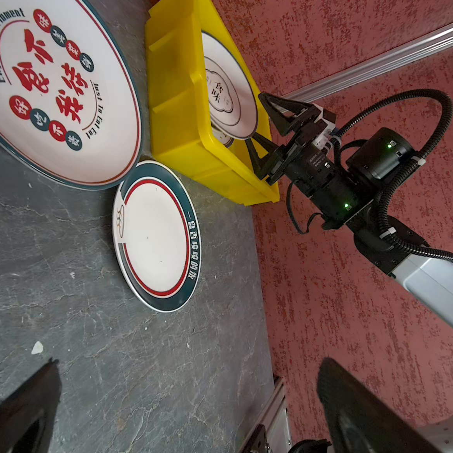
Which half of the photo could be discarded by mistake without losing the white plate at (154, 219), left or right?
Right.

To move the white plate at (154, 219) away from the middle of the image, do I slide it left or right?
Left.

